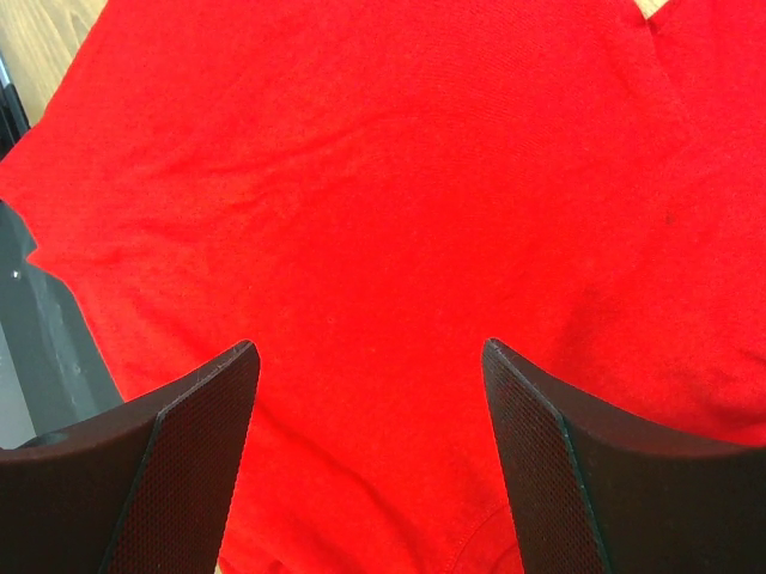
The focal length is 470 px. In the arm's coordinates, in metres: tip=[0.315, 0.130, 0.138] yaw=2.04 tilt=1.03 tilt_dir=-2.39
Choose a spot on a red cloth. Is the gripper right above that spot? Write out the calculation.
Red cloth: pixel (363, 188)
Spot straight below the gripper: (467, 344)
Gap right in the picture ≈ -0.063 m
Gap up in the picture ≈ 0.096 m
Picture right, in the arm's axes = (cos(yaw), sin(yaw)) = (cos(2.04), sin(2.04)) = (-0.452, 0.892)
Picture up, in the arm's axes = (-sin(yaw), cos(yaw)) = (-0.892, -0.452)
Move = gap right × picture right + gap up × picture up = -0.063 × (-0.452, 0.892) + 0.096 × (-0.892, -0.452) = (-0.057, -0.100) m
Goal = tip + move = (0.315, 0.130) + (-0.057, -0.100) = (0.258, 0.030) m
Distance to move = √((-0.057)² + (-0.100)²) = 0.115 m
Lined up (within 0.02 m)? 0.115 ≥ 0.02, so no
